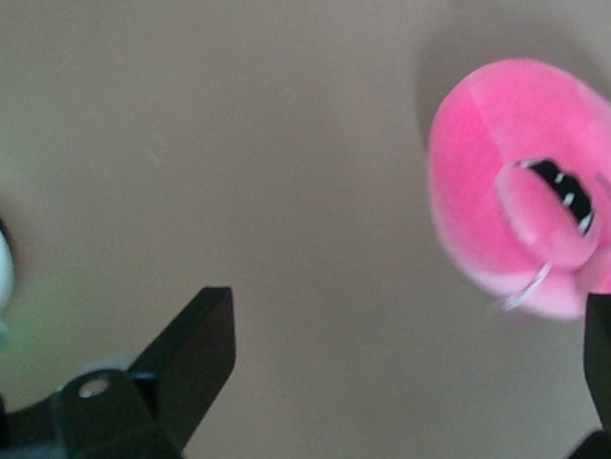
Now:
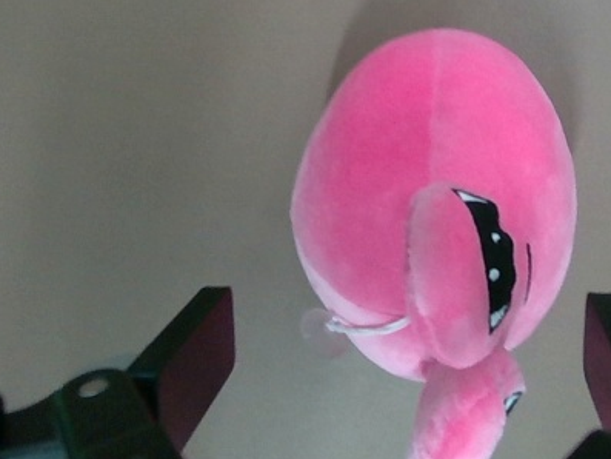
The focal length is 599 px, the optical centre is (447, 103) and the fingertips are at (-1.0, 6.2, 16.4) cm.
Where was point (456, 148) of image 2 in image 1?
[513, 140]
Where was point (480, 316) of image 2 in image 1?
[569, 226]
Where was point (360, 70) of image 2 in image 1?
[434, 131]
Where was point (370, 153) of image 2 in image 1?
[465, 175]
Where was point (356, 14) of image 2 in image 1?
[415, 97]
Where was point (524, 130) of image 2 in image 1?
[553, 104]
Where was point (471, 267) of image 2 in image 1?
[545, 199]
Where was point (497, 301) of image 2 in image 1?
[581, 213]
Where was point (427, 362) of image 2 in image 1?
[575, 286]
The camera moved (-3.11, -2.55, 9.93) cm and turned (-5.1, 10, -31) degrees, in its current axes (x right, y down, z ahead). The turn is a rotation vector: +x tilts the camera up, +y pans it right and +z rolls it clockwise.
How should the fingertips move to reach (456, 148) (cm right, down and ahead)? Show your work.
In image 1: (513, 140)
Lens distortion: small
Without the rotation = (513, 140) rotated by (5.1, -10, 31) degrees = (399, 90)
Disparity in y = 90 - 148 = -58 px
Pixels from centre = 90 - 103 = -13 px
Depth = (focal length × move down - pixels from centre × move ahead) / disparity = (599 × (-2.55) - (-13) × 9.93) / (-58) = (-1527.45 - (-129.09)) / (-58) = -1398.36 / (-58) = 24.1 cm
Right of the camera = (x - centre x) × depth / focal length = (456 - 447) × 24.1 / 599 = 0.4 cm
Down from the camera = (y - centre y) × depth / focal length = (148 - 103) × 24.1 / 599 = 1.8 cm
Offset = (right, down, depth) - fingertips = (0.4, 1.8, 24.1) - (-1.0, 6.2, 16.4) = (1.4, -4.4, 7.7) cm
Between the fingers? no
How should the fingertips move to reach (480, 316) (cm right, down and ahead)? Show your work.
In image 1: (569, 226)
Lens distortion: small
Without the rotation = (569, 226) rotated by (5.1, -10, 31) degrees = (402, 189)
Disparity in y = 189 - 316 = -127 px
Pixels from centre = 189 - 103 = 86 px
Depth = (focal length × move down - pixels from centre × move ahead) / disparity = (599 × (-2.55) - 86 × 9.93) / (-127) = (-1527.45 - 853.98) / (-127) = -2381.43 / (-127) = 18.8 cm
Right of the camera = (x - centre x) × depth / focal length = (480 - 447) × 18.8 / 599 = 1.0 cm
Down from the camera = (y - centre y) × depth / focal length = (316 - 103) × 18.8 / 599 = 6.7 cm
Offset = (right, down, depth) - fingertips = (1.0, 6.7, 18.8) - (-1.0, 6.2, 16.4) = (2.0, 0.5, 2.4) cm
Between the fingers? no
